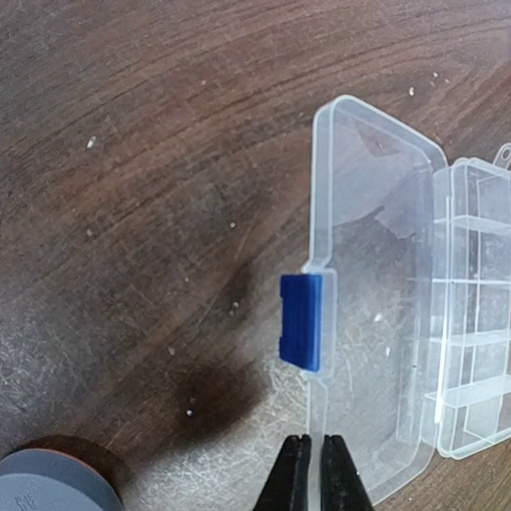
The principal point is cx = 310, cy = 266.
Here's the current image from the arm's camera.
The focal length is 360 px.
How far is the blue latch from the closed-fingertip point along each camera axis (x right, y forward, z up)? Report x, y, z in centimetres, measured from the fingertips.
(-0.4, 0.0, 4.7)
